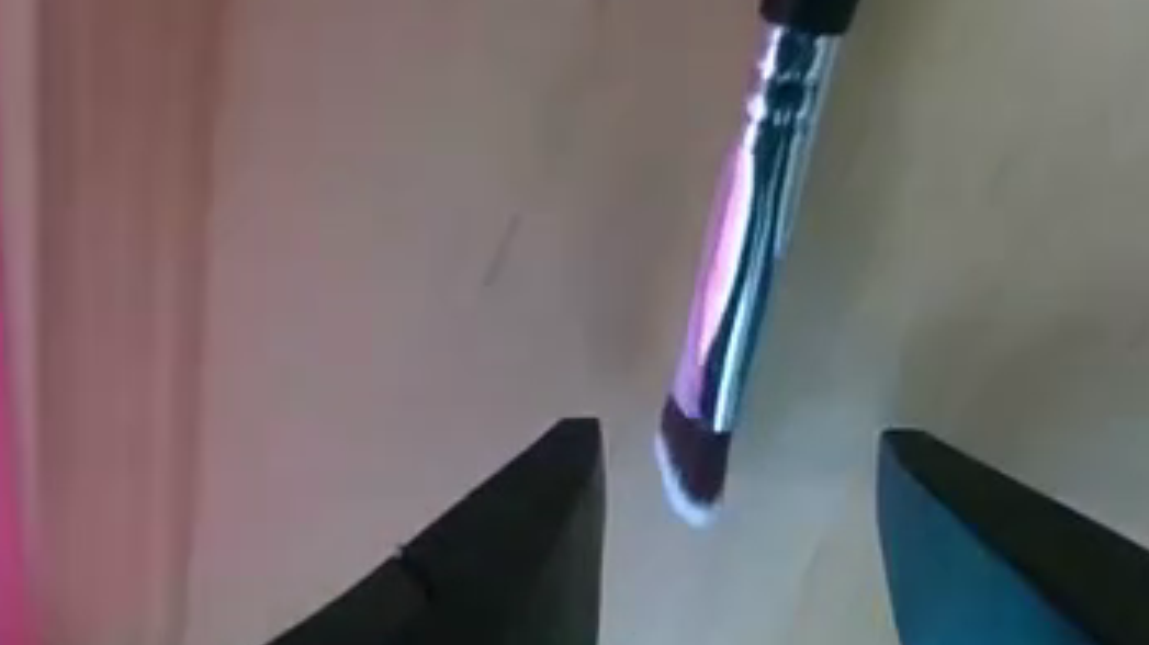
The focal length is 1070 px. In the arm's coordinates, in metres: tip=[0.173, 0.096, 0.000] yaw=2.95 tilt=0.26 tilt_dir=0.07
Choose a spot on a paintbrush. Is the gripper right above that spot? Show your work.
Paintbrush: pixel (748, 255)
Where the gripper would land: (748, 454)
Gap right in the image ≈ -0.001 m
Gap up in the image ≈ 0.024 m
Image right, in the arm's axes = (cos(yaw), sin(yaw)) = (cos(2.95), sin(2.95)) = (-0.982, 0.190)
Image up, in the arm's axes = (-sin(yaw), cos(yaw)) = (-0.190, -0.982)
Move = gap right * image right + gap up * image up = -0.001 * (-0.982, 0.190) + 0.024 * (-0.190, -0.982) = (-0.004, -0.024) m
Target = tip + move = (0.173, 0.096) + (-0.004, -0.024) = (0.169, 0.072) m
Distance to move = sqrt((-0.004)^2 + (-0.024)^2) = 0.024 m
Lined up (within 0.02 m)? 0.024 >= 0.02, so no
